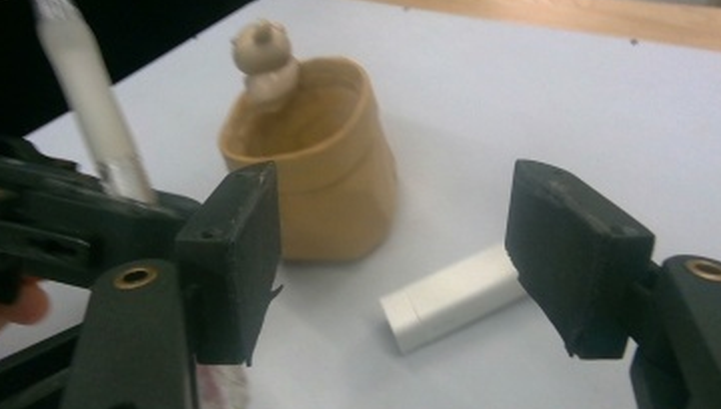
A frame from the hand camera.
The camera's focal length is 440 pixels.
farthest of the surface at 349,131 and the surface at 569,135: the surface at 569,135
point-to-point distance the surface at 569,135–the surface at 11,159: 10.4 in
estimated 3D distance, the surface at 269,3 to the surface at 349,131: 15.9 in
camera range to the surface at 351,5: 17.6 in
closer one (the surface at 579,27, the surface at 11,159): the surface at 11,159
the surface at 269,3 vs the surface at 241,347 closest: the surface at 241,347
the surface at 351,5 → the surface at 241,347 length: 17.3 in
